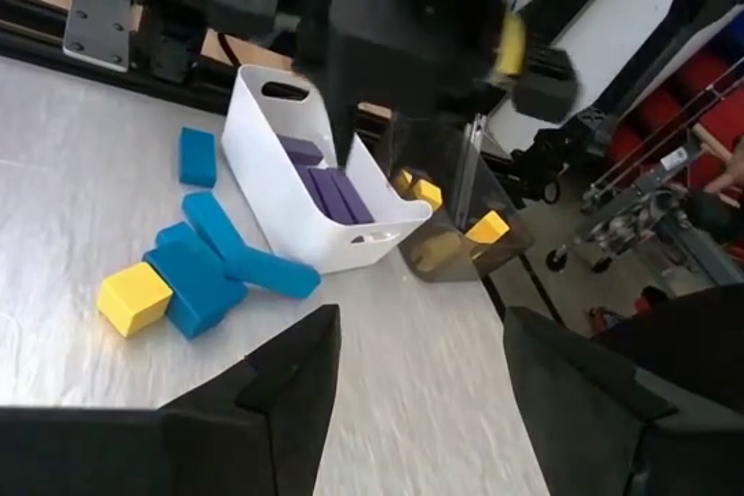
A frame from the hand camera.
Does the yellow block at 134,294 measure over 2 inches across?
nope
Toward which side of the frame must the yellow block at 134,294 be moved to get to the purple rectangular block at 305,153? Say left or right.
right
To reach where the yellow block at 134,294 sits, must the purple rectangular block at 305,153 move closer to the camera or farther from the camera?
closer
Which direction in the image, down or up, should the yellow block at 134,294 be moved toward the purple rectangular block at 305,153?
up
